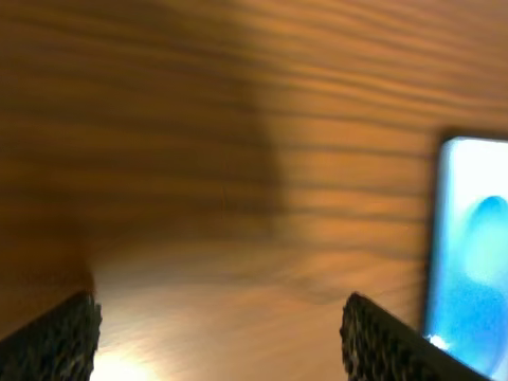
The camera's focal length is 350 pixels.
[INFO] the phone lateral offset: right: 13.6 cm
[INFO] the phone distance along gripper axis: 9.1 cm
